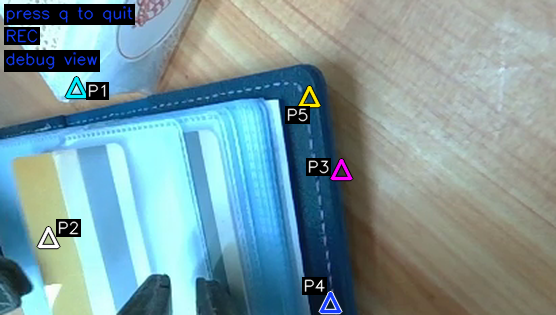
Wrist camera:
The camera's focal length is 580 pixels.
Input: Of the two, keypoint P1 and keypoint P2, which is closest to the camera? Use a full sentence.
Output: Of keypoint P1 and keypoint P2, nearest the camera position is keypoint P1.
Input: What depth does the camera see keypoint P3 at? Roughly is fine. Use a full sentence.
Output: The distance between the lens and keypoint P3 is 0.13 metres.
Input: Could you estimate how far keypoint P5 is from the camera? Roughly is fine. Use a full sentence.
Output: Seen from the camera, keypoint P5 lies at a depth of 0.12 metres.
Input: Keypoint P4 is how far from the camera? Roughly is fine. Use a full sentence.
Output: From where the picture was taken, keypoint P4 is about 0.12 metres away.
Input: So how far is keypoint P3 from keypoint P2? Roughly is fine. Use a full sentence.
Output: The estimated distance from keypoint P2 to keypoint P3 is 0.11 metres.
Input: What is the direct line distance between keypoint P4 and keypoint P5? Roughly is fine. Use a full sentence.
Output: The distance of keypoint P4 from keypoint P5 is about 0.04 metres.
